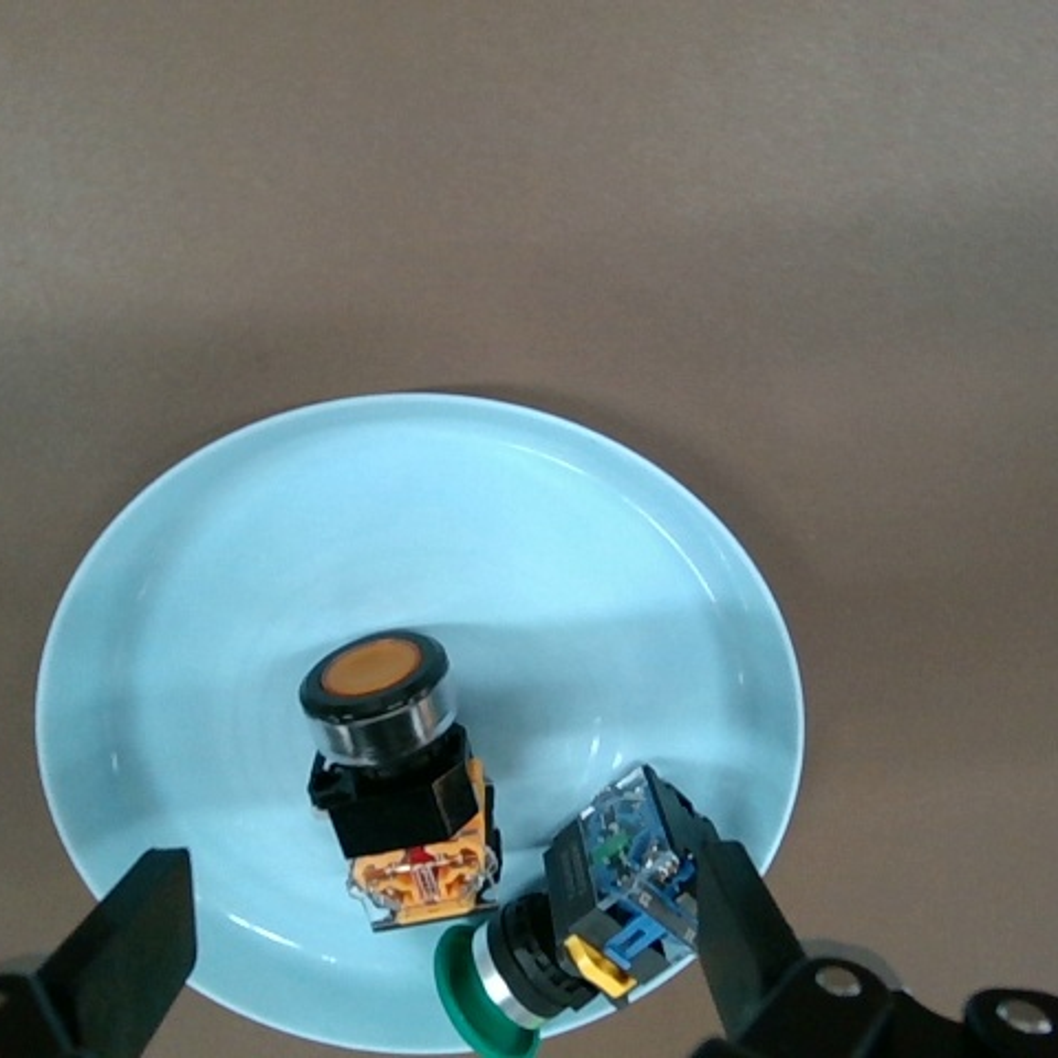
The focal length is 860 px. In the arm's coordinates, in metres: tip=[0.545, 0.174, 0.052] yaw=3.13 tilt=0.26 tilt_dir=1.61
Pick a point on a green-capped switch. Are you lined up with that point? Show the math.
Green-capped switch: pixel (578, 926)
Where the gripper would land: (458, 746)
Offset right in the image ≈ 0.028 m
Offset up in the image ≈ -0.044 m
Image right, in the arm's axes = (cos(yaw), sin(yaw)) = (cos(3.13), sin(3.13)) = (-1.000, 0.012)
Image up, in the arm's axes = (-sin(yaw), cos(yaw)) = (-0.012, -1.000)
Move = offset right × image right + offset up × image up = 0.028 × (-1.000, 0.012) + (-0.044) × (-0.012, -1.000) = (-0.027, 0.044) m
Target = tip + move = (0.545, 0.174) + (-0.027, 0.044) = (0.518, 0.218) m
Length of the move = √((-0.027)² + 0.044²) = 0.052 m
Lined up (within 0.02 m)? 0.052 ≥ 0.02, so no
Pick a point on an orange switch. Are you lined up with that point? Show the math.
Orange switch: pixel (391, 772)
Where the gripper would land: (458, 746)
Offset right in the image ≈ -0.015 m
Offset up in the image ≈ -0.001 m
Image right, in the arm's axes = (cos(yaw), sin(yaw)) = (cos(3.13), sin(3.13)) = (-1.000, 0.012)
Image up, in the arm's axes = (-sin(yaw), cos(yaw)) = (-0.012, -1.000)
Move = offset right × image right + offset up × image up = -0.015 × (-1.000, 0.012) + (-0.001) × (-0.012, -1.000) = (0.015, 0.001) m
Target = tip + move = (0.545, 0.174) + (0.015, 0.001) = (0.560, 0.175) m
Length of the move = √(0.015² + 0.001²) = 0.015 m
Lined up (within 0.02 m)? 0.015 < 0.02, so yes
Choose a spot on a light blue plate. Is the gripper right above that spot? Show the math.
Light blue plate: pixel (232, 574)
Where the gripper would land: (458, 746)
Offset right in the image ≈ -0.054 m
Offset up in the image ≈ 0.037 m
Image right, in the arm's axes = (cos(yaw), sin(yaw)) = (cos(3.13), sin(3.13)) = (-1.000, 0.012)
Image up, in the arm's axes = (-sin(yaw), cos(yaw)) = (-0.012, -1.000)
Move = offset right × image right + offset up × image up = -0.054 × (-1.000, 0.012) + 0.037 × (-0.012, -1.000) = (0.054, -0.038) m
Target = tip + move = (0.545, 0.174) + (0.054, -0.038) = (0.599, 0.136) m
Length of the move = √(0.054² + (-0.038)²) = 0.066 m
Lined up (within 0.02 m)? 0.066 ≥ 0.02, so no
